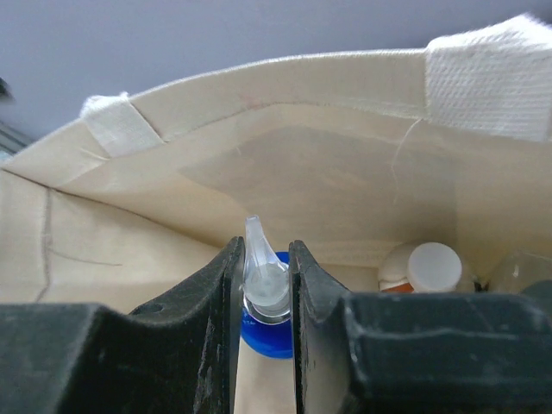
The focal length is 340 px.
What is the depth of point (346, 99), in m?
0.142
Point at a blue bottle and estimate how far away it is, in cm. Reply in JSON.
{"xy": [265, 314], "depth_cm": 14.6}
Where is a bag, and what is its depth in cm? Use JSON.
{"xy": [359, 153], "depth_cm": 18.2}
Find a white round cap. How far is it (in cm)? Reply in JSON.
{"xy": [434, 263], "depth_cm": 20.5}
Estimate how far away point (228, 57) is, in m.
0.505
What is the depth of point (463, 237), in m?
0.251
